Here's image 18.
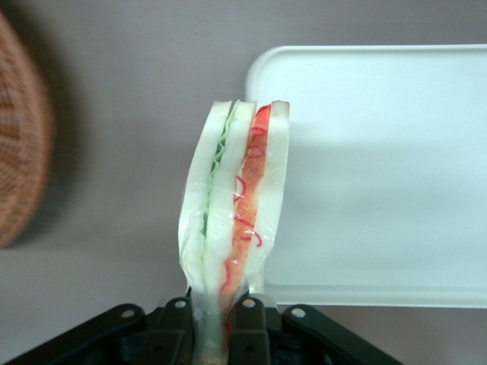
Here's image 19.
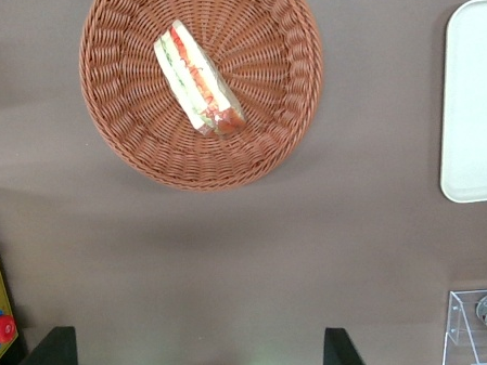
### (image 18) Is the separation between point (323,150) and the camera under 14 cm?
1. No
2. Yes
1

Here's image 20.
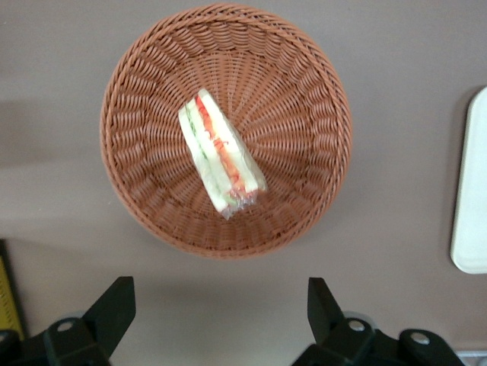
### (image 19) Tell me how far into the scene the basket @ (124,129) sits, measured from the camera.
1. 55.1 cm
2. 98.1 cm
1

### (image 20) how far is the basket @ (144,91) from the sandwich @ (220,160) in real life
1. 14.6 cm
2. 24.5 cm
1

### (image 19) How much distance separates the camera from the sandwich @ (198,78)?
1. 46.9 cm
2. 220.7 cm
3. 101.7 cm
1

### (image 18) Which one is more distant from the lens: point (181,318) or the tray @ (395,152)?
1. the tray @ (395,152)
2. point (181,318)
1

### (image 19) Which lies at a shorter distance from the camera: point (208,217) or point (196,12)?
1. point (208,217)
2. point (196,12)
2

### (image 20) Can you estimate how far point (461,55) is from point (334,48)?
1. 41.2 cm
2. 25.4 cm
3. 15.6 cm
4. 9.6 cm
3

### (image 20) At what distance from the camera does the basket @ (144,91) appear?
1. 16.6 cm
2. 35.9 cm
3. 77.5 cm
2

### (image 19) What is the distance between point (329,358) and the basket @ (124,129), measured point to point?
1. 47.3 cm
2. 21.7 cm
1

